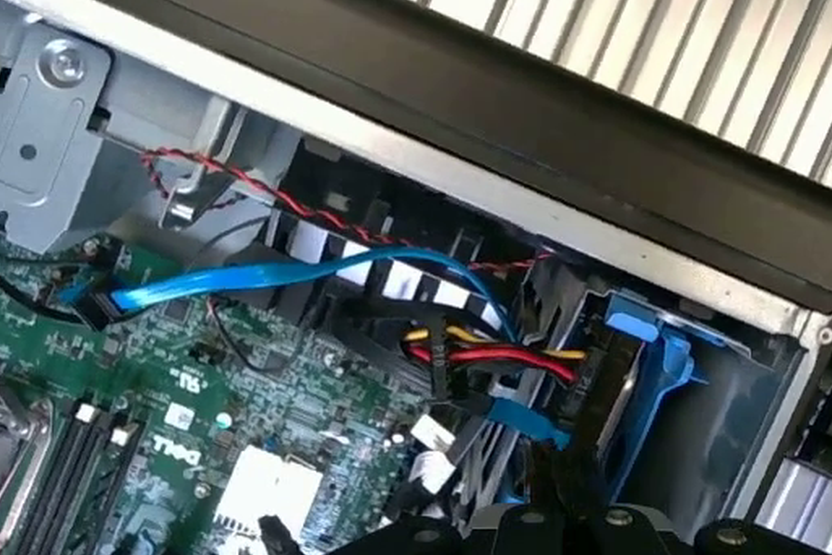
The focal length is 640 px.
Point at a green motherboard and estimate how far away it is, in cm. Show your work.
Location: (213, 443)
Edge pixels: (44, 449), (407, 449)
Size in the image = 407 − 44 = 363 px
Real size ≈ 19.1 cm
Depth = focal length × real size / size in the image = 640 × 19.1 / 363 = 33.7 cm
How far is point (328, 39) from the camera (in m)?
0.18
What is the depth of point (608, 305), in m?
0.20
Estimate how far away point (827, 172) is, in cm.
36.3
